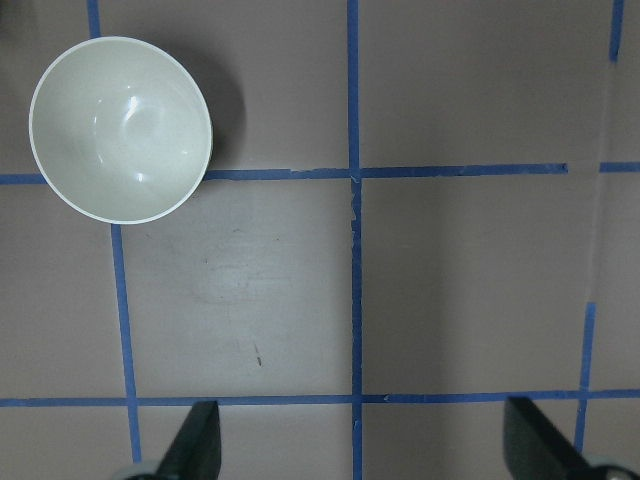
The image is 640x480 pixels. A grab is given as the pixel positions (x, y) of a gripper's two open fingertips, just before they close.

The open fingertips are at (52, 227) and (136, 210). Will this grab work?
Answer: No

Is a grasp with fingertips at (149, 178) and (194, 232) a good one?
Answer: Yes

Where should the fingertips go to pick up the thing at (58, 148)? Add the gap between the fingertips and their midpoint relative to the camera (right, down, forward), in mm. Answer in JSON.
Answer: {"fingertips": [[136, 121], [141, 33]], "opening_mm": 74, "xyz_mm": [-160, -143, 403]}

